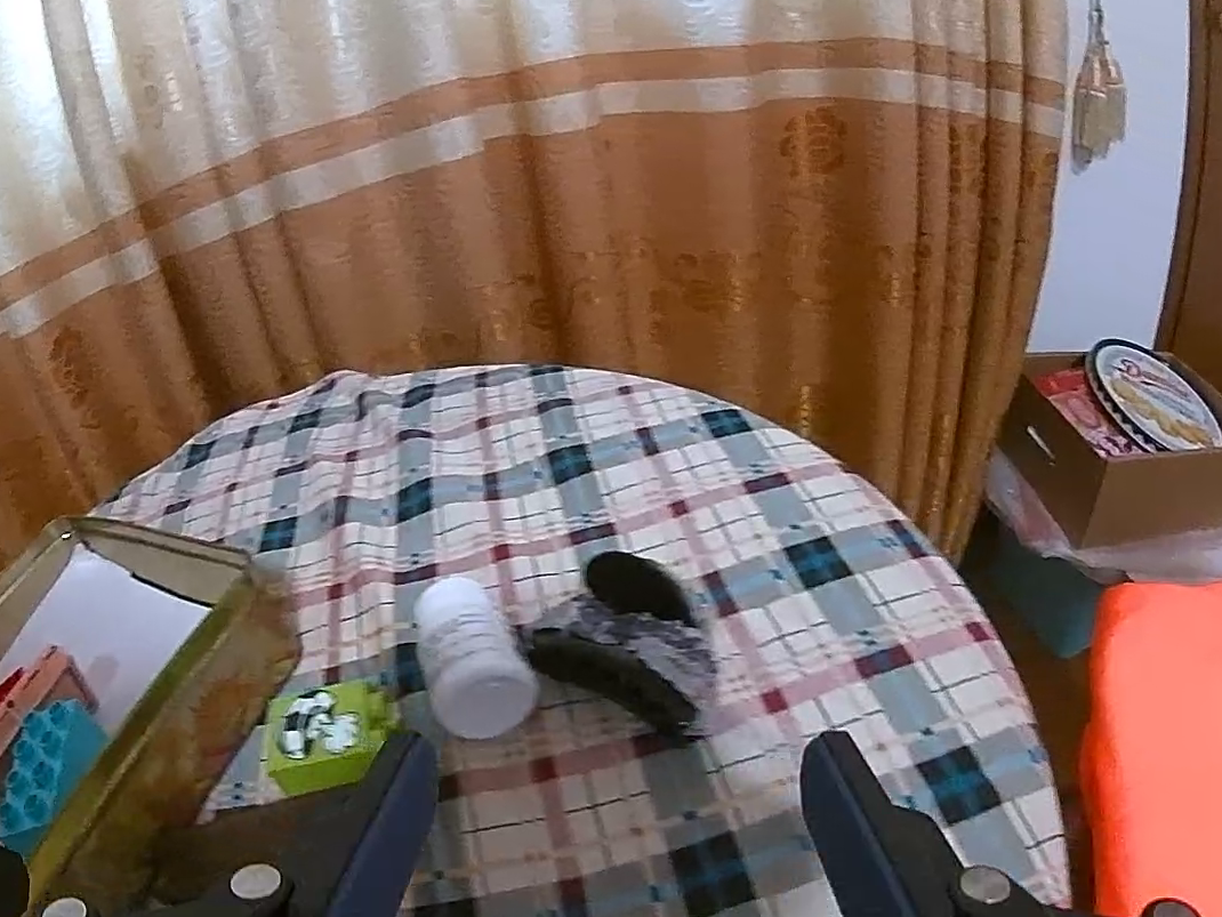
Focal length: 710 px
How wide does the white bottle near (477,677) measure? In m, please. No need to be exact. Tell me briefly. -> The breadth of the white bottle near (477,677) is about 0.03 metres.
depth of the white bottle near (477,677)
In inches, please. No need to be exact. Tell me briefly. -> The white bottle near (477,677) lies at roughly 9 inches from the camera.
